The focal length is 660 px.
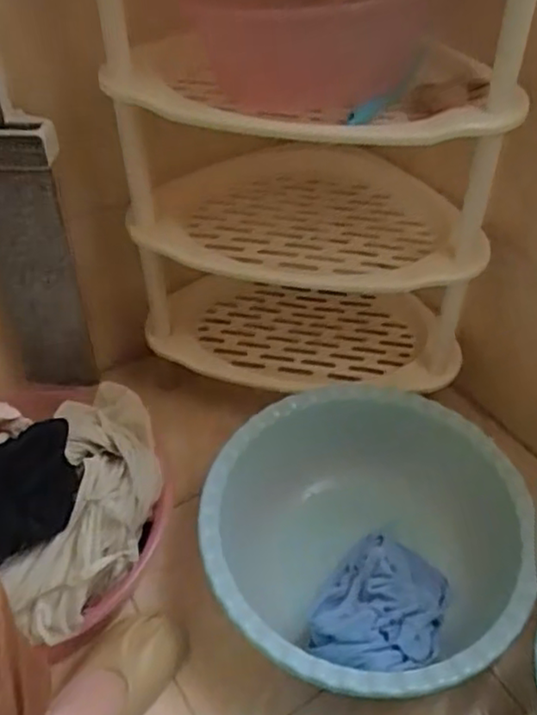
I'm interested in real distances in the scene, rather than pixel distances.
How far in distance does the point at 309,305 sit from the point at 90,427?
450 millimetres

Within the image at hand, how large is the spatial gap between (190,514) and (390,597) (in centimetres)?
30.2

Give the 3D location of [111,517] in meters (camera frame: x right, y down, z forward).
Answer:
(-0.156, 0.159, 0.684)

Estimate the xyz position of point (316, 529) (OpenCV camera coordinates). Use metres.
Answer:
(0.064, 0.223, 0.879)

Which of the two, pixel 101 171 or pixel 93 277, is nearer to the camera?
pixel 101 171

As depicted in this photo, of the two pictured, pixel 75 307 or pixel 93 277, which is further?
pixel 93 277

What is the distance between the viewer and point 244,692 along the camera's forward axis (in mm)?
756

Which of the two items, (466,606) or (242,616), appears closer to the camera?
(242,616)

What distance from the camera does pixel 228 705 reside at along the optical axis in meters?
0.740

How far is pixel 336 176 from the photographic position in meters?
0.972

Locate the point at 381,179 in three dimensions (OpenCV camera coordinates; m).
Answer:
(0.167, -0.264, 0.963)

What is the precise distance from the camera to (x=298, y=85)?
0.742 meters

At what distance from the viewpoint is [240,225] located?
907mm

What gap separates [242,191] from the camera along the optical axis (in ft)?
3.142

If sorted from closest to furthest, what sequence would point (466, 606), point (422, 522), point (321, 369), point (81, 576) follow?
point (81, 576), point (466, 606), point (422, 522), point (321, 369)

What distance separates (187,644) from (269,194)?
600mm

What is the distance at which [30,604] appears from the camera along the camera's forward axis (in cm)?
63.2

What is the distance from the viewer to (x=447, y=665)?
644 mm

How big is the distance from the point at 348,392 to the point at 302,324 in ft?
0.673

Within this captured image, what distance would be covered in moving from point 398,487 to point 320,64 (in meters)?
0.524

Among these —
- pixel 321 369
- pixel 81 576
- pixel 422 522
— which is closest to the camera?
pixel 81 576

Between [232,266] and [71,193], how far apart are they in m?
0.274

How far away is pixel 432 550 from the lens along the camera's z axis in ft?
2.807
